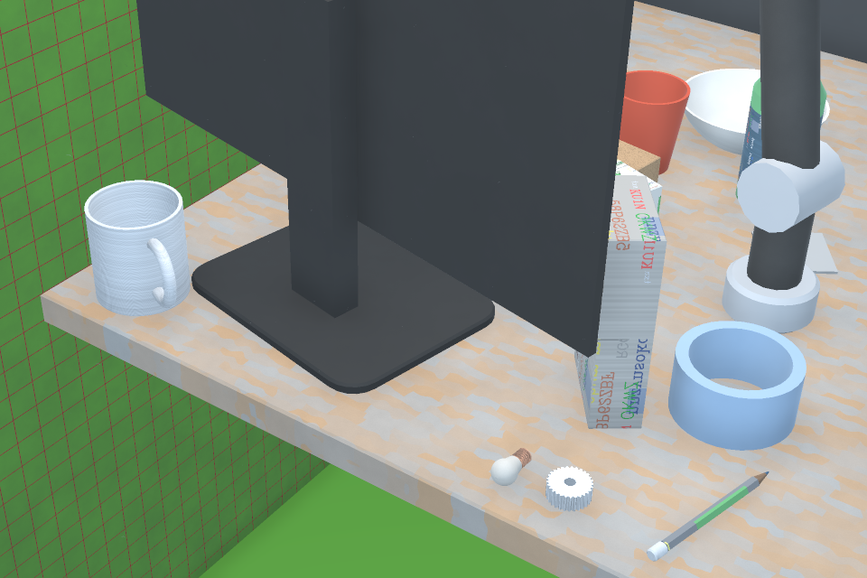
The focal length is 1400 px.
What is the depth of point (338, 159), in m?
1.049
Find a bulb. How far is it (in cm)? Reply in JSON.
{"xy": [509, 467], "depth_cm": 96.9}
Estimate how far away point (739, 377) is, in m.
1.084
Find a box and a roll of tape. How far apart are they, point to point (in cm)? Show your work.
Box: pixel (625, 311), depth ~ 97.3 cm
Roll of tape: pixel (732, 407), depth ~ 99.7 cm
Offset across the image ~ 10.6 cm
Depth offset = 99.7 - 97.3 = 2.4 cm
Total distance = sqrt(offset across the image**2 + depth offset**2) = sqrt(10.6**2 + 2.4**2) = 10.9 cm
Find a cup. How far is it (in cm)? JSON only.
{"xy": [653, 118], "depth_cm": 130.3}
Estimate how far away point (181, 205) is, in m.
1.124
